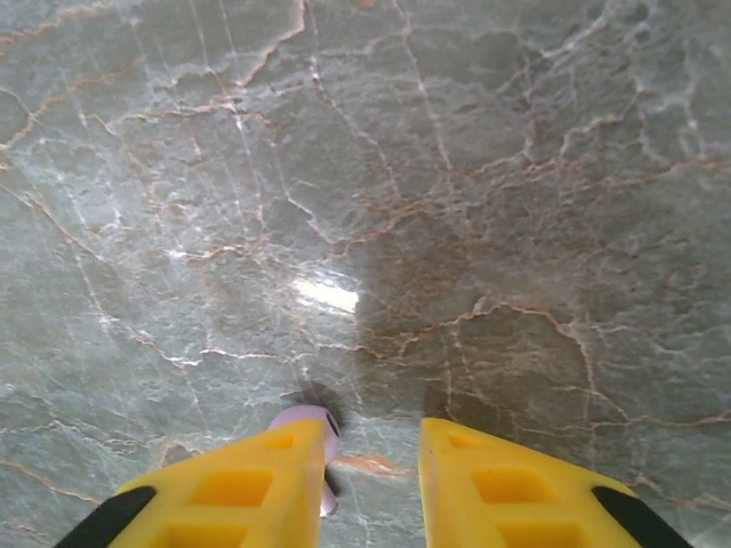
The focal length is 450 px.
(1) Need depth of pixel [62, 45] from the camera.
Solution: ~94 millimetres
(2) How far back from the lens is pixel [235, 247]?
Solution: ~96 millimetres
(3) Which sits in front relative to the camera, pixel [239, 321] or pixel [629, 183]?
Solution: pixel [629, 183]
